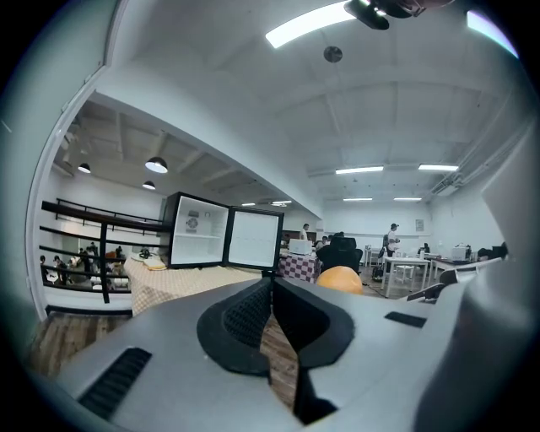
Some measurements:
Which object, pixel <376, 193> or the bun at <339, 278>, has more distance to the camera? pixel <376, 193>
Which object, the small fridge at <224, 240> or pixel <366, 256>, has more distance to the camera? pixel <366, 256>
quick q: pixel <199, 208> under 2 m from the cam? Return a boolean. true
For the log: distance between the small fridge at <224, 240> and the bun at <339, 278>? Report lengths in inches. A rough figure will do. 37 in
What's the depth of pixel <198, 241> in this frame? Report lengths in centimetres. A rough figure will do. 100 cm
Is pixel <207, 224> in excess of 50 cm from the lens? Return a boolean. true
